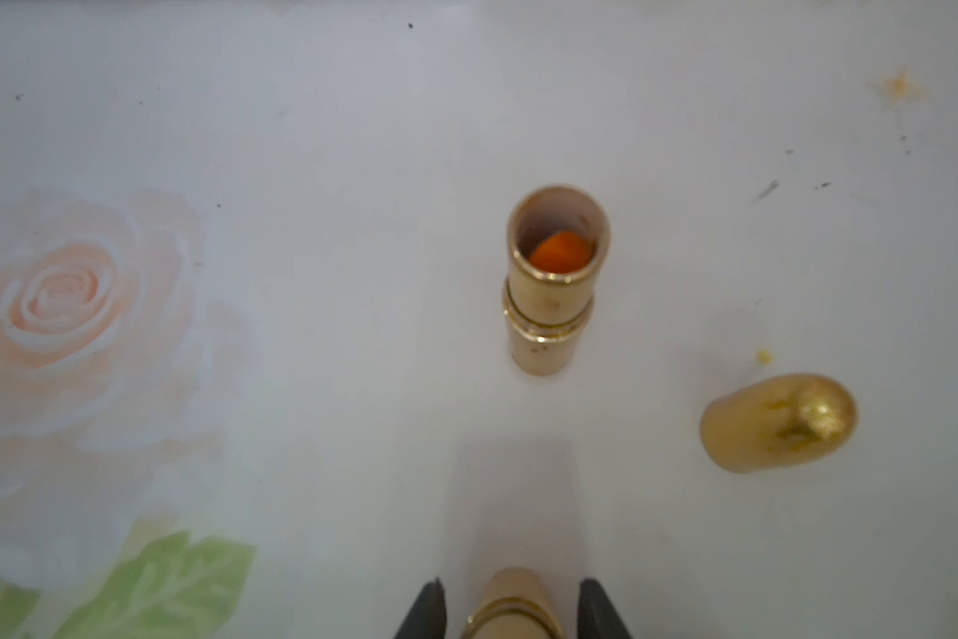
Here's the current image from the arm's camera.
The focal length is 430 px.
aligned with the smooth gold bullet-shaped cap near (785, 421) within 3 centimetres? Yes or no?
No
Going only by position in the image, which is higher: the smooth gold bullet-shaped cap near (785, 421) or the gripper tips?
The smooth gold bullet-shaped cap near (785, 421)
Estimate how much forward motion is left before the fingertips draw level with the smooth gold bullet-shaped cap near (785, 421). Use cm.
Approx. 1.0 centimetres
